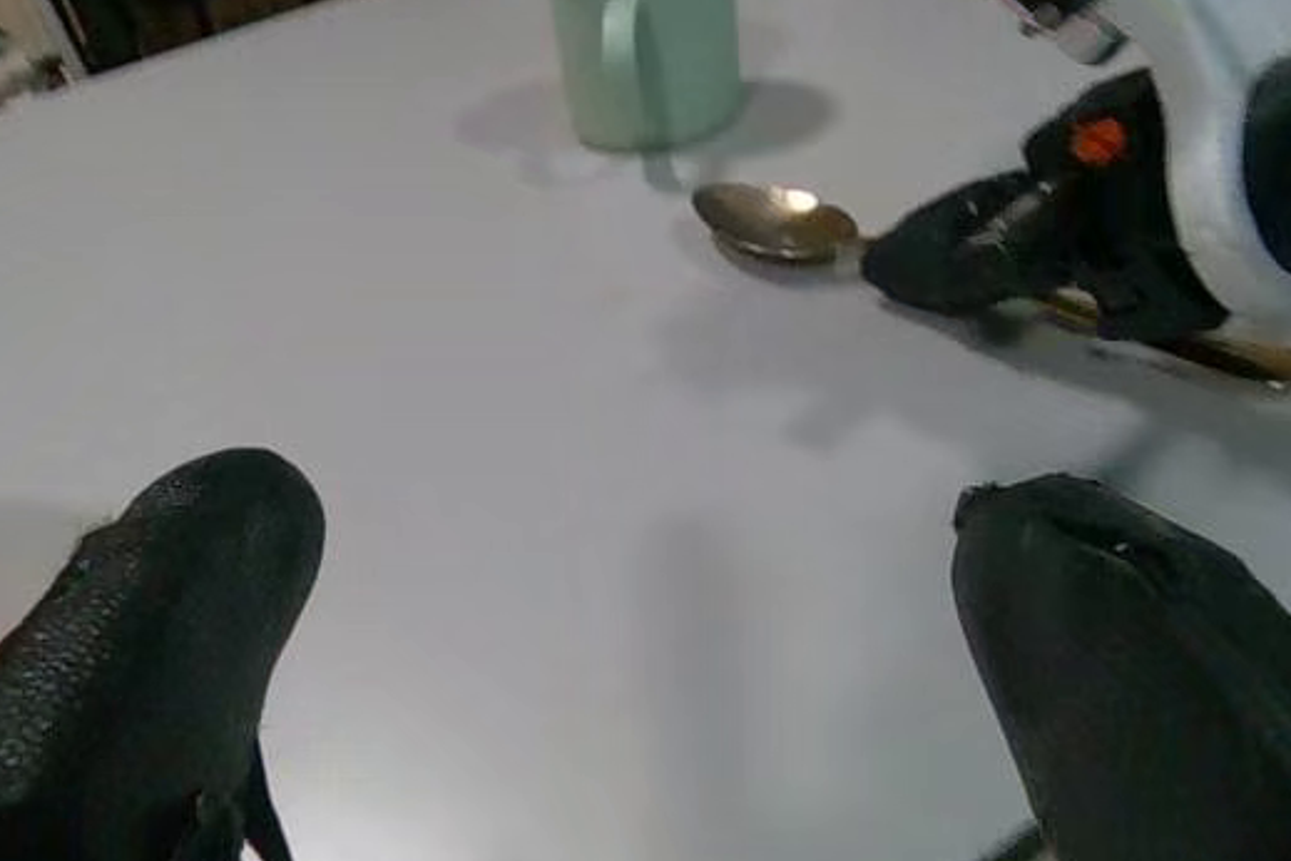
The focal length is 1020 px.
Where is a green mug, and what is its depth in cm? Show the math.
Position in the image: (645, 28)
Endpoints: (554, 38), (738, 23)
Apparent size = √((738 − 554)² + (38 − 23)²) = 185 px
True size ≈ 7.4 cm
Distance = focal length × true size / apparent size = 1020 × 7.4 / 185 = 40.8 cm
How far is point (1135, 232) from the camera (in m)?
0.226
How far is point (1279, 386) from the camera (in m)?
0.242
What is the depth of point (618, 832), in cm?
19.5
